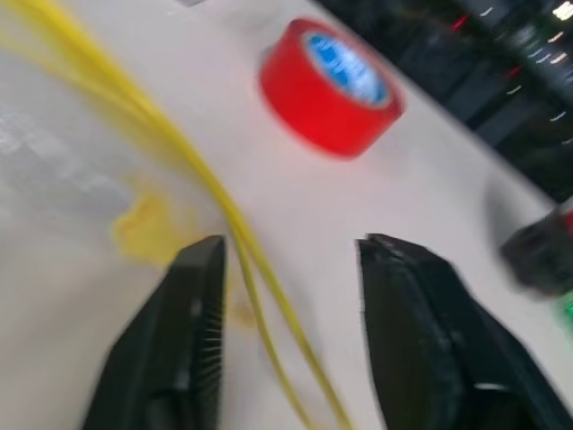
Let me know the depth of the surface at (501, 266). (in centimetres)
38.8 cm from the camera.
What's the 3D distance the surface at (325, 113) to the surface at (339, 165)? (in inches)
1.8 in or so.
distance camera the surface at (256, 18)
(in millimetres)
411 mm, roughly.
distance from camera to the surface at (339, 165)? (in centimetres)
Maybe 34.3 cm.
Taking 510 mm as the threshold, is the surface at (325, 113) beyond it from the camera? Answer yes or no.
no
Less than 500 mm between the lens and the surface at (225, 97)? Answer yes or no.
yes
